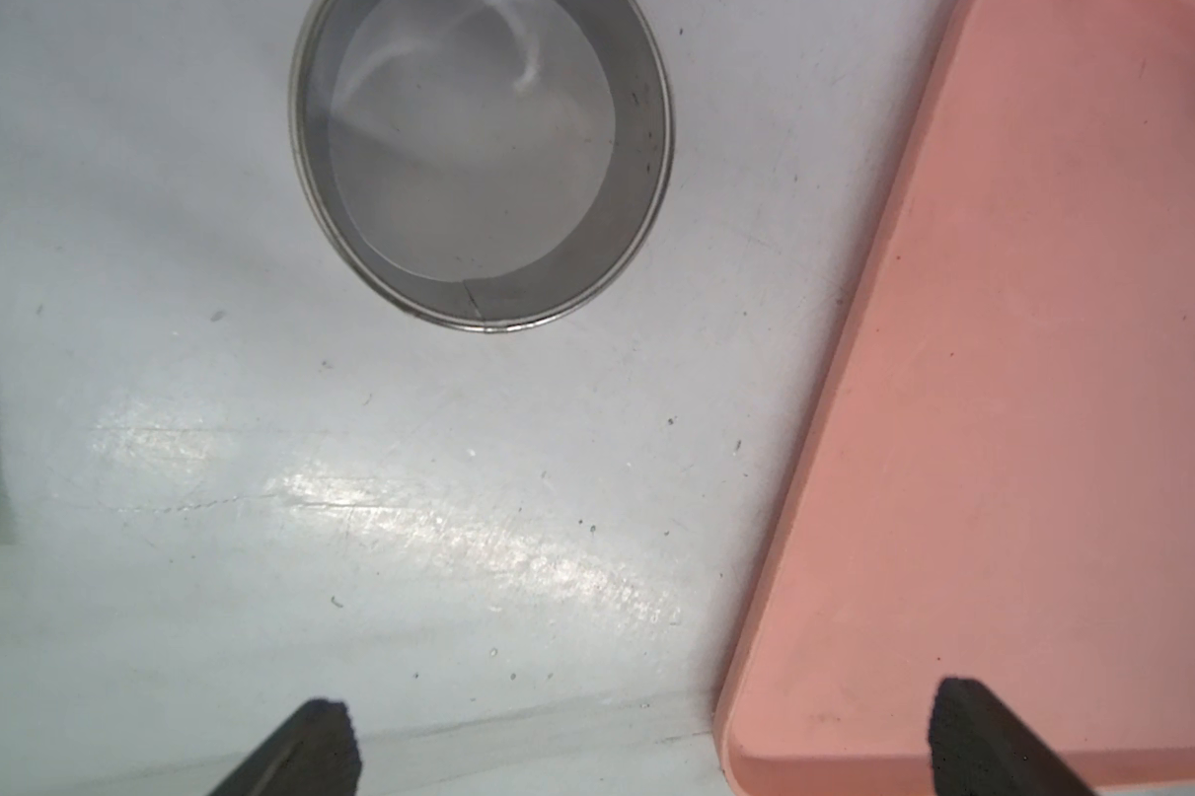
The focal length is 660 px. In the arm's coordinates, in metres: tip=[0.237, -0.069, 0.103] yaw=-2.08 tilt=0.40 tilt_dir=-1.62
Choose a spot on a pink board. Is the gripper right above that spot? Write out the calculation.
Pink board: pixel (1082, 463)
Going straight down, the gripper lands at: (475, 449)
Gap right in the image ≈ 0.230 m
Gap up in the image ≈ -0.041 m
Image right, in the arm's axes = (cos(yaw), sin(yaw)) = (cos(-2.08), sin(-2.08)) = (-0.487, -0.873)
Image up, in the arm's axes = (-sin(yaw), cos(yaw)) = (0.873, -0.487)
Move = gap right · image right + gap up · image up = 0.230 · (-0.487, -0.873) + (-0.041) · (0.873, -0.487) = (-0.148, -0.181) m
Goal = tip + move = (0.237, -0.069) + (-0.148, -0.181) = (0.089, -0.250) m
Length of the move = √((-0.148)² + (-0.181)²) = 0.234 m
Lined up (within 0.02 m)? 0.234 ≥ 0.02, so no
